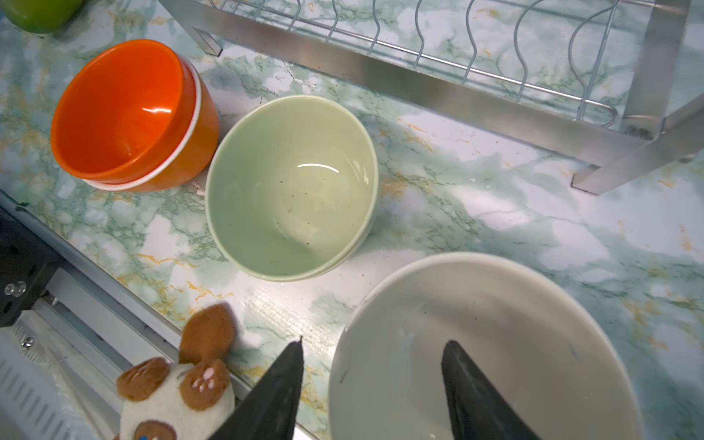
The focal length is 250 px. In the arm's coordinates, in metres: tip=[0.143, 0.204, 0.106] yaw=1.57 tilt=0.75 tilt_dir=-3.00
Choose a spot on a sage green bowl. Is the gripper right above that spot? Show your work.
Sage green bowl: at (292, 187)
Going straight down, the gripper lands at: (382, 323)
Offset right in the image: about -0.076 m
Offset up in the image: about 0.101 m
Image right, in the arm's axes = (cos(yaw), sin(yaw)) = (cos(1.57), sin(1.57)) = (0.001, 1.000)
Image up, in the arm's axes = (-sin(yaw), cos(yaw)) = (-1.000, 0.001)
Move = offset right * image right + offset up * image up = -0.076 * (0.001, 1.000) + 0.101 * (-1.000, 0.001) = (-0.101, -0.076) m
New position = tip + move = (0.143, 0.204) + (-0.101, -0.076) = (0.042, 0.128) m
Length of the move = sqrt((-0.101)^2 + (-0.076)^2) = 0.126 m
Lined up (within 0.02 m)? 0.126 >= 0.02, so no
